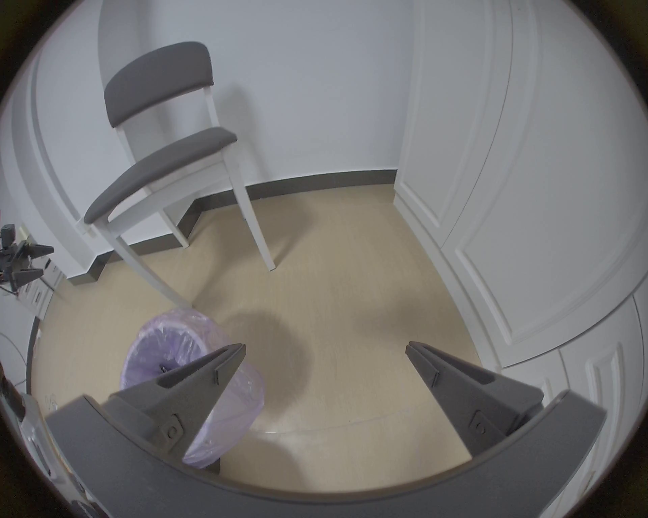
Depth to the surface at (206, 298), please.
21.1 in
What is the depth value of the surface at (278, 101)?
22.3 in
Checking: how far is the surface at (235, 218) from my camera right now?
32.1 in
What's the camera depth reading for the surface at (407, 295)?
20.3 in
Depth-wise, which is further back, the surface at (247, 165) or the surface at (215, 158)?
the surface at (247, 165)
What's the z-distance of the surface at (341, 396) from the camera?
14.0 in
